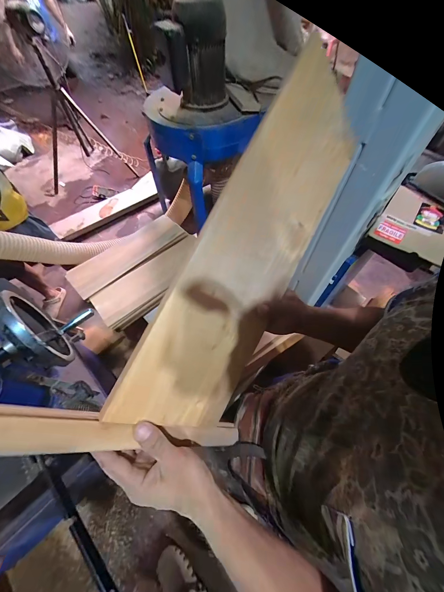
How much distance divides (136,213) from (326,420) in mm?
2253

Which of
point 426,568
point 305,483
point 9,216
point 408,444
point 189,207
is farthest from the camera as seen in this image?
point 189,207

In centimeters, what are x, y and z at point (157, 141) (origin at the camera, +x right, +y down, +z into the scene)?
(-27.4, -65.9, 100.1)

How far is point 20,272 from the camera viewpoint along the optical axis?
1.282 meters

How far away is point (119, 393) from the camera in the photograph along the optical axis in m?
0.238

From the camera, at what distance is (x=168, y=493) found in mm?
250

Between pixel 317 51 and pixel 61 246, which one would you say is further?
pixel 61 246

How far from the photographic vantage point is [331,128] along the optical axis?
0.443 meters

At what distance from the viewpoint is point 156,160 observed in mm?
1777

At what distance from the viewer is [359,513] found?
20.7 cm

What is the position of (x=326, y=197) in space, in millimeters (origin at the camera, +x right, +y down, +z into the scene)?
(161, -153, 362)

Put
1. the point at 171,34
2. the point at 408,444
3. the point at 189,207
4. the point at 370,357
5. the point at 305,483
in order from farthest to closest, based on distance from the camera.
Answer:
the point at 189,207
the point at 171,34
the point at 305,483
the point at 370,357
the point at 408,444

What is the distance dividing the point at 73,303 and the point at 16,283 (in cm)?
34.0

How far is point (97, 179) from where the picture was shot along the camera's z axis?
2.409 meters

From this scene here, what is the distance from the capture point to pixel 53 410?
0.215 m

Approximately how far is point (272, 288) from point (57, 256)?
1152 mm

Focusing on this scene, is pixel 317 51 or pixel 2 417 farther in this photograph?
pixel 317 51

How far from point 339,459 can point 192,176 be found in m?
0.965

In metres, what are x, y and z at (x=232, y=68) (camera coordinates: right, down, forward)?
(0.040, -0.908, 0.936)

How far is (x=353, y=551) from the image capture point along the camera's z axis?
0.665 ft

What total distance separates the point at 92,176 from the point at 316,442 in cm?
288.5

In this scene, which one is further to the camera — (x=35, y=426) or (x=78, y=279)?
(x=78, y=279)

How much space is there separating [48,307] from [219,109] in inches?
61.60
